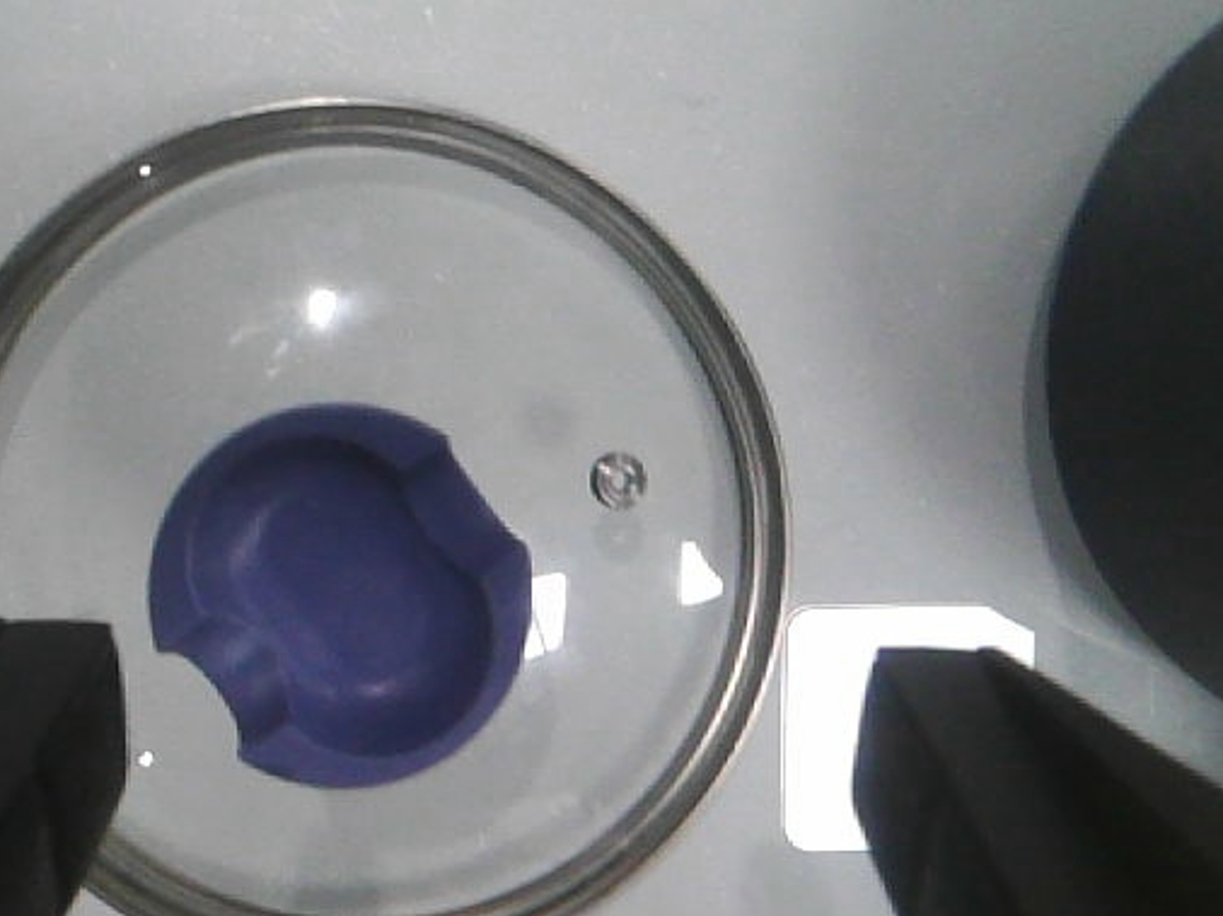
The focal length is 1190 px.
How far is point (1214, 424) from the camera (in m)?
0.19
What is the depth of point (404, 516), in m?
0.19
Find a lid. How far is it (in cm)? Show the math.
Position in the image: (303, 281)
Edge pixels: (115, 170), (604, 890)
Span in the image = √((604 − 115)² + (890 − 170)²) = 870 px
Actual span ≈ 17.7 cm
Distance = focal length × actual span / span in the image = 1190 × 17.7 / 870 = 24.2 cm
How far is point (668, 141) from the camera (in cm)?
23.9
